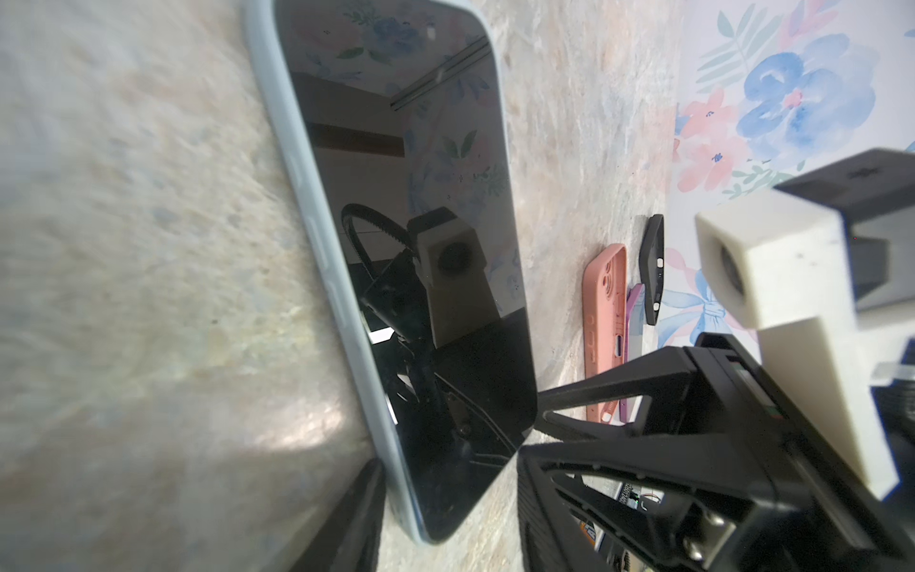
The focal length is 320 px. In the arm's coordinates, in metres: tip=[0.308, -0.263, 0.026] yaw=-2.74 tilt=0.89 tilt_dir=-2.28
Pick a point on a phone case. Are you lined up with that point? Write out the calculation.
Phone case: at (605, 272)
Going straight down, the gripper lands at: (429, 468)
Error right in the image ≈ 0.198 m
Error up in the image ≈ 0.049 m
Image right, in the arm's axes = (cos(yaw), sin(yaw)) = (cos(-2.74), sin(-2.74)) = (-0.920, -0.391)
Image up, in the arm's axes = (-sin(yaw), cos(yaw)) = (0.391, -0.920)
Move = error right × image right + error up × image up = 0.198 × (-0.920, -0.391) + 0.049 × (0.391, -0.920) = (-0.163, -0.122) m
Goal = tip + move = (0.308, -0.263) + (-0.163, -0.122) = (0.145, -0.385) m
Length of the move = √((-0.163)² + (-0.122)²) = 0.204 m
Lined up (within 0.02 m)? 0.204 ≥ 0.02, so no
